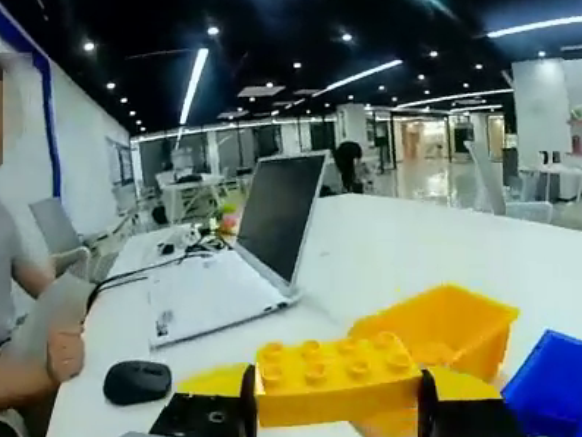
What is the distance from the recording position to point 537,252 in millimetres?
531

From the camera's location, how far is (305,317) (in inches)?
18.39

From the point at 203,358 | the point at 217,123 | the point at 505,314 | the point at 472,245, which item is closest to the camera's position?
the point at 505,314

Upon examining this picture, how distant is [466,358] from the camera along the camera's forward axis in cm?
21.4

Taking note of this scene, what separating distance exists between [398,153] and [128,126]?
17.815 feet

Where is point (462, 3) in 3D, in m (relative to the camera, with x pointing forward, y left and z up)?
(2.332, -1.725, 2.353)

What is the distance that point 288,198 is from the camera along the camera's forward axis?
0.578m

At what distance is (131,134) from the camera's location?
19.211 feet

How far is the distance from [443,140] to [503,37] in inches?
79.10

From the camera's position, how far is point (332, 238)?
87.2 centimetres

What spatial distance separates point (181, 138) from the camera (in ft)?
18.471

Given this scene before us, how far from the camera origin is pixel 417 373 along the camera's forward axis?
0.095 metres

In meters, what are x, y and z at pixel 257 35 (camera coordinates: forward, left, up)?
(3.434, 0.504, 2.312)

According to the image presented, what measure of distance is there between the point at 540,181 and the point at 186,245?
396.8 centimetres

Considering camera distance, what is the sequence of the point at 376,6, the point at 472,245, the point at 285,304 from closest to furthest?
the point at 285,304 < the point at 472,245 < the point at 376,6

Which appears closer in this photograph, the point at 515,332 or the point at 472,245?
the point at 515,332

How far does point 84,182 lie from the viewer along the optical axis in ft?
12.090

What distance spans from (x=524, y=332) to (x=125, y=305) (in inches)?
27.84

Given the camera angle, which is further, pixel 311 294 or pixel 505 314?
pixel 311 294

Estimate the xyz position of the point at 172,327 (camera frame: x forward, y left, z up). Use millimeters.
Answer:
(447, 194, -171)

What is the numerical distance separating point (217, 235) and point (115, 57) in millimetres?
3866

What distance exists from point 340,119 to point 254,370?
17.484 ft

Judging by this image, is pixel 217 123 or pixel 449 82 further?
pixel 217 123
